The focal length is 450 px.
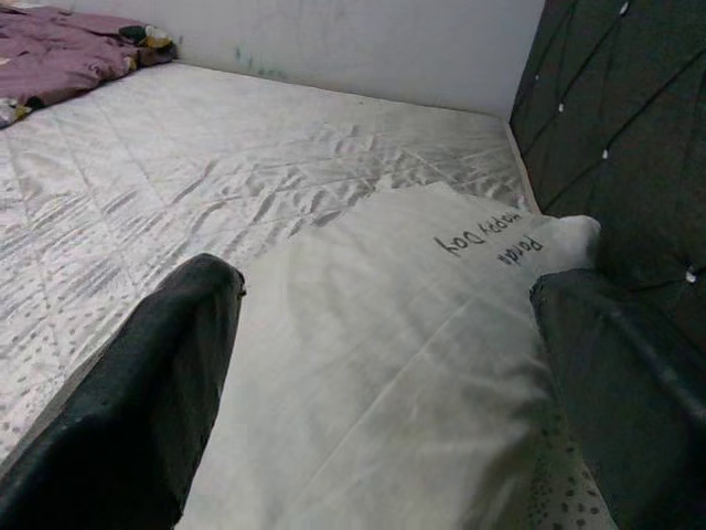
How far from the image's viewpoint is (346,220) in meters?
0.49

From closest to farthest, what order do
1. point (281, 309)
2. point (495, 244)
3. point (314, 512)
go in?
1. point (314, 512)
2. point (281, 309)
3. point (495, 244)

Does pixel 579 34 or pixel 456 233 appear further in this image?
pixel 579 34

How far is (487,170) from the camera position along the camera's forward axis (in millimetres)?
1019

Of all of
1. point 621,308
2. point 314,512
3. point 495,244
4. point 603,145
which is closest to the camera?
point 621,308

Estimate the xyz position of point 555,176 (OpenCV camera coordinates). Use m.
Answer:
(0.377, -0.154, 0.837)

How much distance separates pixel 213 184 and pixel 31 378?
1.511 feet

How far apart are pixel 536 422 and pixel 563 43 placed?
87.9 centimetres

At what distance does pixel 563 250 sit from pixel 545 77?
2.245ft

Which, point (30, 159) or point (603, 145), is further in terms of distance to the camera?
point (30, 159)

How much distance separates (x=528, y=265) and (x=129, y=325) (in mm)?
445

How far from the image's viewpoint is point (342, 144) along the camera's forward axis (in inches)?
41.43

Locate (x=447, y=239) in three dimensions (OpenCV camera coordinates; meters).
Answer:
(0.095, -0.020, 0.455)

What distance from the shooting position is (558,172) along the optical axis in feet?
2.71

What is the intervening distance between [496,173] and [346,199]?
14.83 inches

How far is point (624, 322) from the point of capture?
0.07 metres

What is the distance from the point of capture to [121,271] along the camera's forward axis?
619 mm

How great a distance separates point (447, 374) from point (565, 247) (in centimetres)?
26.9

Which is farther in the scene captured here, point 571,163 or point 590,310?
point 571,163

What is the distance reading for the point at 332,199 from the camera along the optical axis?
33.28 inches

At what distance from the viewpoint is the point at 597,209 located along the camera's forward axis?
64.7 cm

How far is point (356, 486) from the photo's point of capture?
0.26 metres

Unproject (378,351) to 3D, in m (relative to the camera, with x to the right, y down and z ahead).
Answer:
(0.019, 0.068, 0.329)
